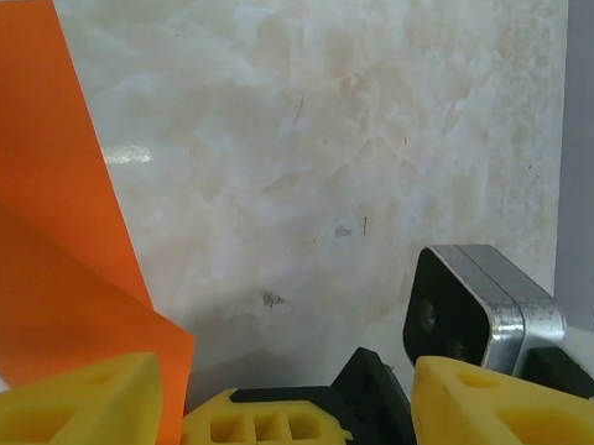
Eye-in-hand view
| closer: the spot at (272, 173) or the spot at (507, 231) | the spot at (272, 173) |
| closer: the spot at (265, 364) or the spot at (125, 153) | the spot at (125, 153) |
| closer: the spot at (418, 333) or the spot at (496, 335) | the spot at (496, 335) |
